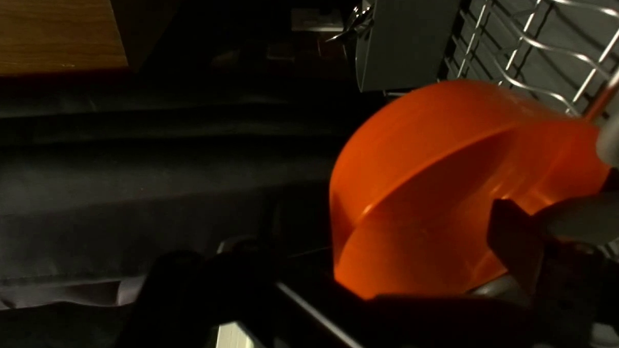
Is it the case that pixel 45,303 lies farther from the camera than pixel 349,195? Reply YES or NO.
YES
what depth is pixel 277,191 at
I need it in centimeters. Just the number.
38.6
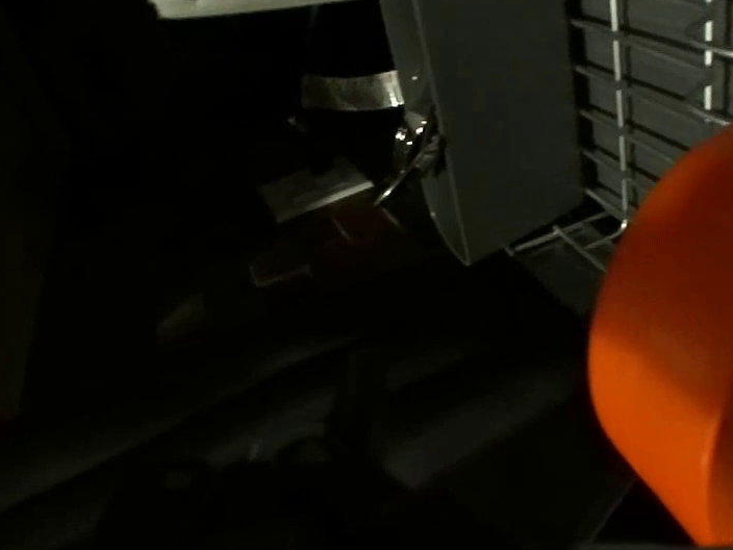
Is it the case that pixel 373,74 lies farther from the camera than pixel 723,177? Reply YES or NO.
YES
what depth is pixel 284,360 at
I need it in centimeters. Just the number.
50.5
